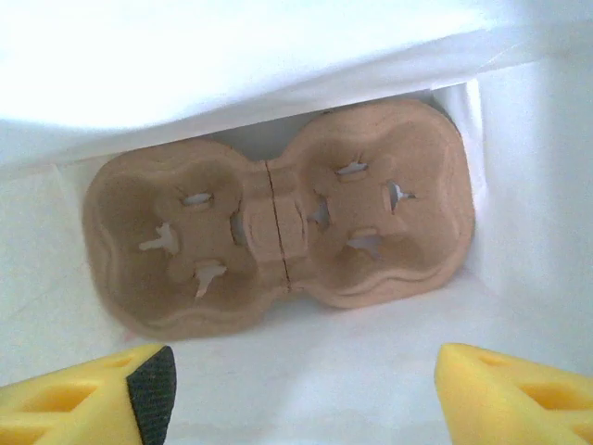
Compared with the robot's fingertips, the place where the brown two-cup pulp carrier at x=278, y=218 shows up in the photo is higher.
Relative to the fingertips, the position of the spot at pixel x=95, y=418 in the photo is lower.
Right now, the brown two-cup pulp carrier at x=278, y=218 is 4.4 in from the gripper tips.
